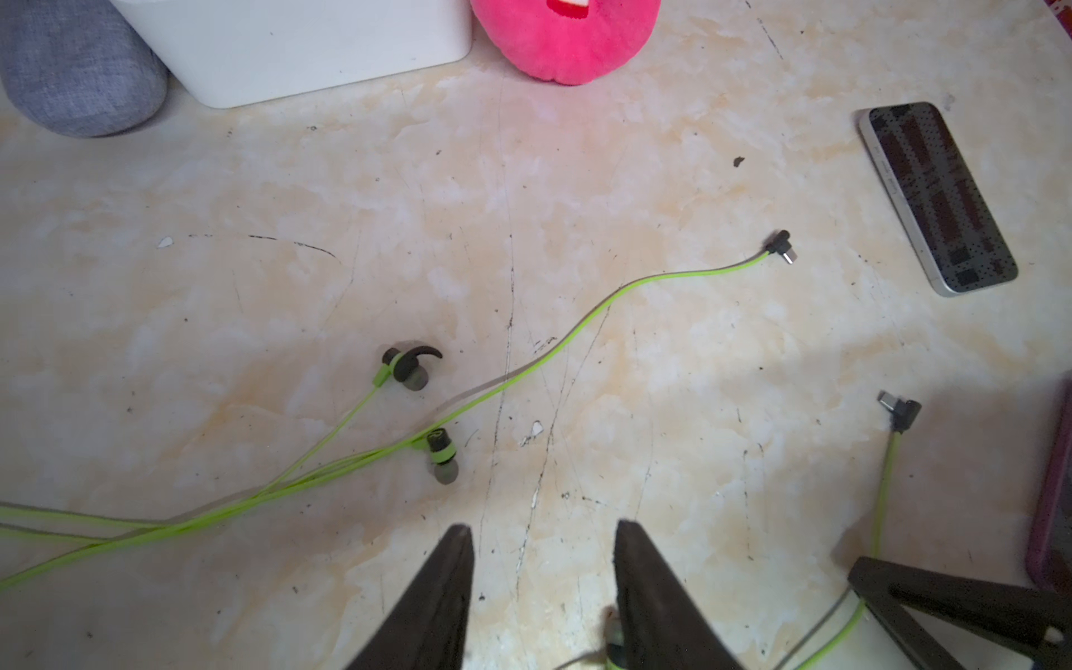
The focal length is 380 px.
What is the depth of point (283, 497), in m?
0.18
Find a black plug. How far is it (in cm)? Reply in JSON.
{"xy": [779, 245], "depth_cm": 25.5}
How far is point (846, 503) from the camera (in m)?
0.22
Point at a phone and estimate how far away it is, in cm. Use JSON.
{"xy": [962, 249], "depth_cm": 27.5}
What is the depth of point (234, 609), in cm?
16.8
